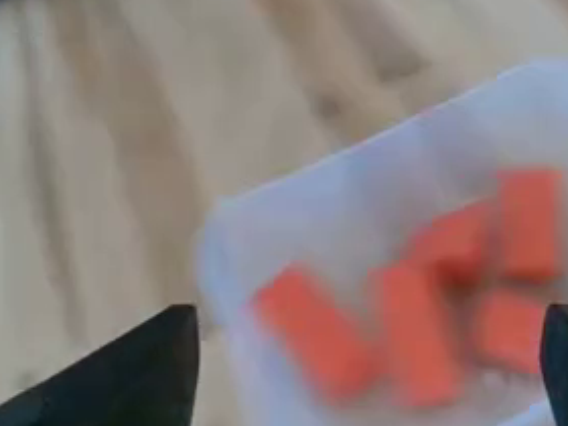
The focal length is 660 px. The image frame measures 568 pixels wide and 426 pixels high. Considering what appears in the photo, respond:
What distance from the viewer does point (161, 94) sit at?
477 millimetres

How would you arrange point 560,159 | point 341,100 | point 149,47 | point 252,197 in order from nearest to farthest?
point 252,197 < point 560,159 < point 341,100 < point 149,47

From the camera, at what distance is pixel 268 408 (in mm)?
312

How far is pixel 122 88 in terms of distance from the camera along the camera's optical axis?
1.611 feet

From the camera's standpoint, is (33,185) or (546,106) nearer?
(546,106)

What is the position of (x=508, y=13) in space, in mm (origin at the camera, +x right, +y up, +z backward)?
(151, 135, -438)

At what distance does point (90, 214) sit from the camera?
1.413 ft

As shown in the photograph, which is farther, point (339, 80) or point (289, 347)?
point (339, 80)

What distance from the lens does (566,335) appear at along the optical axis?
94mm

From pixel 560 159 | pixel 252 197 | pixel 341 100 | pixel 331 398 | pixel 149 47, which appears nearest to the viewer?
pixel 252 197

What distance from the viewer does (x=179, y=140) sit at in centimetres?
44.7

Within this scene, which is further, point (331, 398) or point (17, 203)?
point (17, 203)

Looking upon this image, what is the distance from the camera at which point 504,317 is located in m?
0.304

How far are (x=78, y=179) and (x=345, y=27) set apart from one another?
0.704 ft

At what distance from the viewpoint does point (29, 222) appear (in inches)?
17.33

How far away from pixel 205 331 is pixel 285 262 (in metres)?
0.059

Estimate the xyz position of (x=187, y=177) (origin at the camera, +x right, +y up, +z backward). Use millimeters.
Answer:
(-62, 23, -428)

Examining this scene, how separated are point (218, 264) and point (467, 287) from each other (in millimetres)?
127

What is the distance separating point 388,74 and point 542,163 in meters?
0.121

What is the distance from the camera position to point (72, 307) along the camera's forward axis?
1.291 ft

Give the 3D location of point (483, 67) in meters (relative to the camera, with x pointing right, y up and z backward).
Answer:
(0.128, 0.093, -0.417)

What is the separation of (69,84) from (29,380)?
236 millimetres

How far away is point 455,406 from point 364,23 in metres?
0.279
